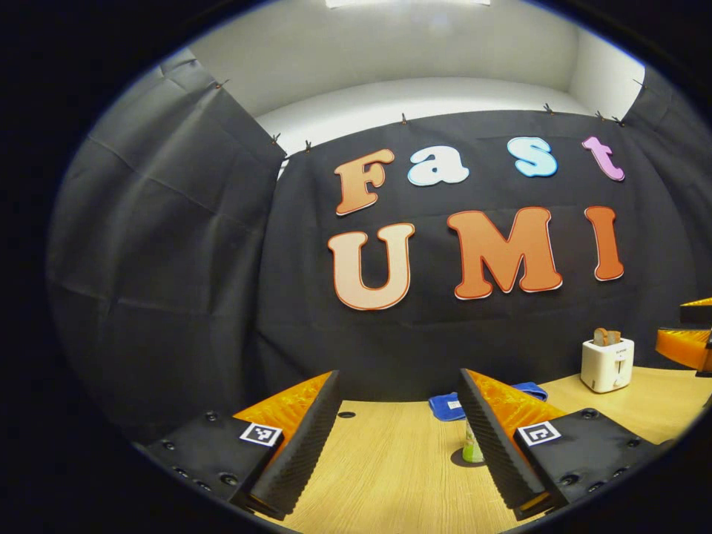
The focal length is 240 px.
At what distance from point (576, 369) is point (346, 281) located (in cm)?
92.7

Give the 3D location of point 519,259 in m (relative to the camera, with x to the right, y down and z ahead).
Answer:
(0.498, -0.028, 0.604)

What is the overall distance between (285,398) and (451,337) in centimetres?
64.4

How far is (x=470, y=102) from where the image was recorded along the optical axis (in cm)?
102.7

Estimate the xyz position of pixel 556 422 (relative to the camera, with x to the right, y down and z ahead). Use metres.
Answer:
(0.078, 0.075, 0.049)

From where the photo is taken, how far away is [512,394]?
0.09 metres

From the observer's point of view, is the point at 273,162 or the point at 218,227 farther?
the point at 273,162

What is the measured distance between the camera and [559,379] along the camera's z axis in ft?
1.66

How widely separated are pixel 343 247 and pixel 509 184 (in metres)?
0.67

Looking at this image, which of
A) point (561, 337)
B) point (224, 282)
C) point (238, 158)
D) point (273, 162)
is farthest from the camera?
point (273, 162)

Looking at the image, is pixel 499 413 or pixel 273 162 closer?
pixel 499 413

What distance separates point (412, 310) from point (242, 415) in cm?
65.8

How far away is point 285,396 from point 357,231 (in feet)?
2.56

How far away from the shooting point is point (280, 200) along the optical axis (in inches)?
42.87

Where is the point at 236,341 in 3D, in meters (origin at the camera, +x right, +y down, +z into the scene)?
(-0.418, 0.277, 0.699)

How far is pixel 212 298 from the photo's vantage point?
2.192 ft

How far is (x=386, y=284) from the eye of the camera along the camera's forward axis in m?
0.75

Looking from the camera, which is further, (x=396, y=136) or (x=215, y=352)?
(x=396, y=136)

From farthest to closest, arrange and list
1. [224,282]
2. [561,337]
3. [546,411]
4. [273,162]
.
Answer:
[273,162] > [224,282] > [561,337] > [546,411]

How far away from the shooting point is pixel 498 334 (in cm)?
59.9

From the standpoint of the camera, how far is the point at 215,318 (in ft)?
2.15

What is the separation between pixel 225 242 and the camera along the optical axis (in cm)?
78.4

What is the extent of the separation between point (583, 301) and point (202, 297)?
1.22 m
